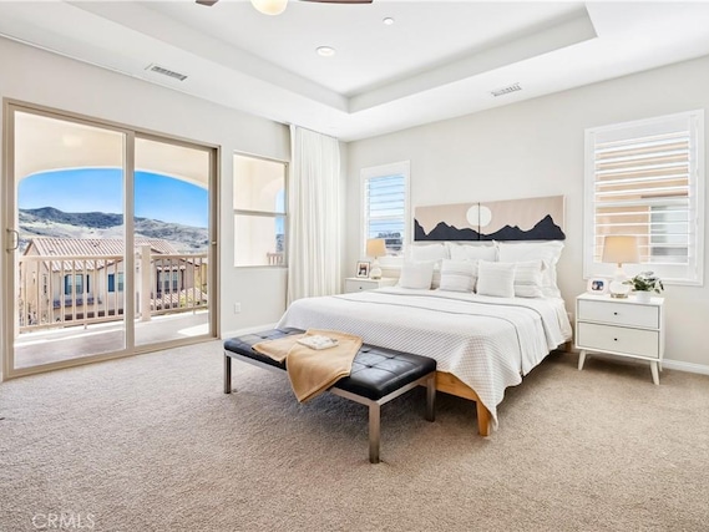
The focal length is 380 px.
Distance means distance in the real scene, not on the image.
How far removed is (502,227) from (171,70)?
3740 millimetres

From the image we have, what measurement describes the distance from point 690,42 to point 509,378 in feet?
10.0

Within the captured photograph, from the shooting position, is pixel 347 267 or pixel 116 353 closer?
pixel 116 353

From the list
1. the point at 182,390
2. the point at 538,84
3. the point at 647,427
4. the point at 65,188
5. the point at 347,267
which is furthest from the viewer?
the point at 347,267

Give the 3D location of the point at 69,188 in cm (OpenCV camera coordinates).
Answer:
(-322, -88, 447)

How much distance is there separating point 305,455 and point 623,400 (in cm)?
227

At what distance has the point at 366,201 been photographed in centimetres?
577

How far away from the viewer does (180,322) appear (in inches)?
209

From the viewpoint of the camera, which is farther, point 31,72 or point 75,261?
point 75,261

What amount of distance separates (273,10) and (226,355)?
2.26 m

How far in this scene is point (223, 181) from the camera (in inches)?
183

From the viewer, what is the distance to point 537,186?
4.06 meters

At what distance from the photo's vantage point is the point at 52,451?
6.84 ft

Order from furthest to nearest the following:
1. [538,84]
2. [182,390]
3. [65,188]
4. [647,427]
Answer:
[65,188], [538,84], [182,390], [647,427]

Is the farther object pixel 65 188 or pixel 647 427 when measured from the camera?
pixel 65 188

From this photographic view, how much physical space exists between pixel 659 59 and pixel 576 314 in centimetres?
232

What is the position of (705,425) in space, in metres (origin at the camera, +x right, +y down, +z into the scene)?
(2.14, 0.97, 2.22)

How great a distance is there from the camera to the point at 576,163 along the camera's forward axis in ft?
12.5

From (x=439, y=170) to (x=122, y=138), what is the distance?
3.56 meters

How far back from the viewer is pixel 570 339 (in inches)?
143

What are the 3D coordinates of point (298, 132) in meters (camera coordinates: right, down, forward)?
(-0.75, -1.81, 5.22)

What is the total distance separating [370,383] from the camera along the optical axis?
1957 millimetres

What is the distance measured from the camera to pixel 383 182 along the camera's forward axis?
5.57 meters
